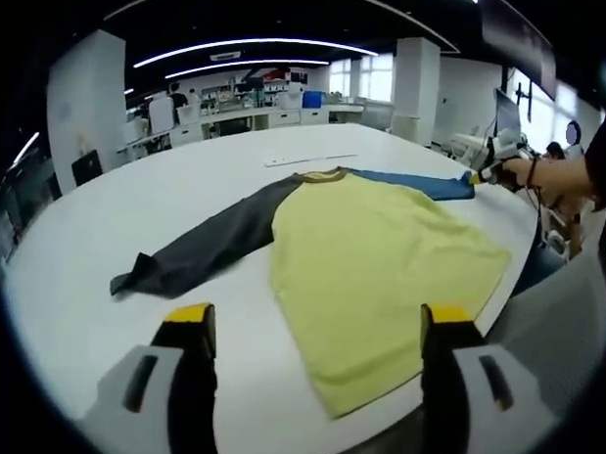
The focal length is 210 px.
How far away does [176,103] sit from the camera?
3.048 meters

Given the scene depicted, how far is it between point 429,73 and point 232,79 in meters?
5.718

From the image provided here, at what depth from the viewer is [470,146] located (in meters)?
1.522

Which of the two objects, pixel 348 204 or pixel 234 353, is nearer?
pixel 234 353

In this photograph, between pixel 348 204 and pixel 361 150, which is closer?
pixel 348 204

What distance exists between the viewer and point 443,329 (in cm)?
6.6

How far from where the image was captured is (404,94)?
3.483m

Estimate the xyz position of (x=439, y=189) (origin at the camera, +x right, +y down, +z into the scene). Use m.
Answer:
(0.336, -0.092, 0.425)

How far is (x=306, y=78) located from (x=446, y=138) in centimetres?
401.2

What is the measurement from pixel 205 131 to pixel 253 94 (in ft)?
12.076

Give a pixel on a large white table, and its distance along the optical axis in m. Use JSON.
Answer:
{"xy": [140, 206], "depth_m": 0.399}

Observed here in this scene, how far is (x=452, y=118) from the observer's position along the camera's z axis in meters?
3.485

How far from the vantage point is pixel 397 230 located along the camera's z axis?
0.305m

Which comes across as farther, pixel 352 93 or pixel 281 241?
pixel 352 93

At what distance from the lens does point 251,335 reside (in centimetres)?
18.1

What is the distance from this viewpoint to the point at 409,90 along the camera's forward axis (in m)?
3.314

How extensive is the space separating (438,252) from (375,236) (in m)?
0.103

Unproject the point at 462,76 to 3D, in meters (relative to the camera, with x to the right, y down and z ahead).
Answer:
(3.663, -3.496, 2.695)
